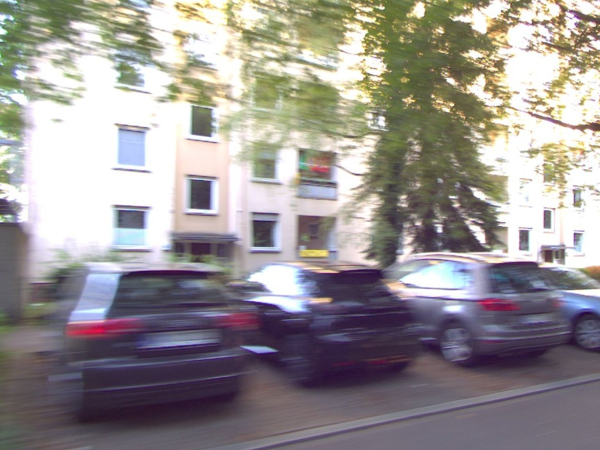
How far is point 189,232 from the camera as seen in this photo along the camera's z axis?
18783 millimetres

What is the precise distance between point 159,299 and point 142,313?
28 cm

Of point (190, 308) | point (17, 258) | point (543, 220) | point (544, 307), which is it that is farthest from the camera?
point (543, 220)

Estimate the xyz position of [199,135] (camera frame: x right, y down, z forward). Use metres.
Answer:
(-3.95, -3.38, 19.84)

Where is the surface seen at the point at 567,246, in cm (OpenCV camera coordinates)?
(1694, 129, 2975)

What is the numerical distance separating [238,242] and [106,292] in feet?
51.3

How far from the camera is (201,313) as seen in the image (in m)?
4.62

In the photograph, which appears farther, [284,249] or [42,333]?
[284,249]

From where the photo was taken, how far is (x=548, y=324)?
6675 mm

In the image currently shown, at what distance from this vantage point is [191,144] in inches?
770

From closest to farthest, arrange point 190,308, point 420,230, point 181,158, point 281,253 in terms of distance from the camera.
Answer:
point 190,308 < point 420,230 < point 181,158 < point 281,253

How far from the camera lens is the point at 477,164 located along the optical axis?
18.7m

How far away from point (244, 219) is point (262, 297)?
50.6ft

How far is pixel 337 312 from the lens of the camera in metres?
5.64

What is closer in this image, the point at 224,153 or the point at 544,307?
the point at 544,307

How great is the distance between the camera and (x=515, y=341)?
6389 millimetres

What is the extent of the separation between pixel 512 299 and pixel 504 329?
47cm

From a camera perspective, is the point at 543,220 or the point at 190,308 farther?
the point at 543,220

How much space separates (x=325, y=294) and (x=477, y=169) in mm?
11987

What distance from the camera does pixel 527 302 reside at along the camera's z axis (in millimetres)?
6571

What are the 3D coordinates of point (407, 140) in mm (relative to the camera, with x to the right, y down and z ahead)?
(2308, -1740, 10419)

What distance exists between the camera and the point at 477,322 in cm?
645

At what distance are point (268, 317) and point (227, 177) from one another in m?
15.7
